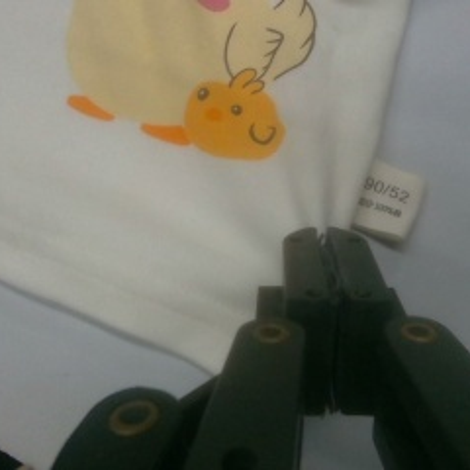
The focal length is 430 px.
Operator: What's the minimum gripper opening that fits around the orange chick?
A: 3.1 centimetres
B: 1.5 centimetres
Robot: A
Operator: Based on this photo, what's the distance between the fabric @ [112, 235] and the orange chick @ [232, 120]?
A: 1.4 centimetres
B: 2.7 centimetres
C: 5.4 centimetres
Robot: C
